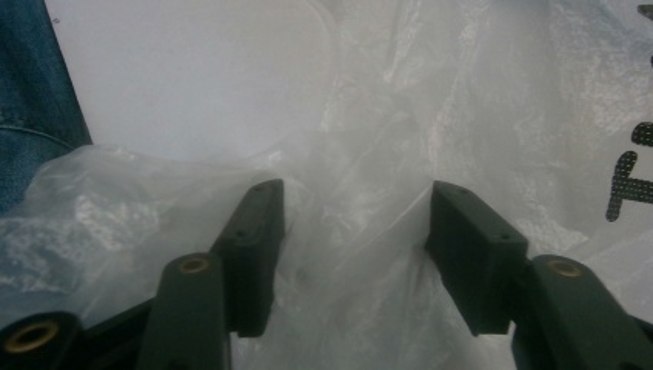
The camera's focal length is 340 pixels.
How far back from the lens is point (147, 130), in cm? 11.7
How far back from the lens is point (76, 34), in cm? 14.0
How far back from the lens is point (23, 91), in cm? 15.7
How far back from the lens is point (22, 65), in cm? 16.0
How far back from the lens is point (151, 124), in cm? 11.7
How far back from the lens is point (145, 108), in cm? 11.8
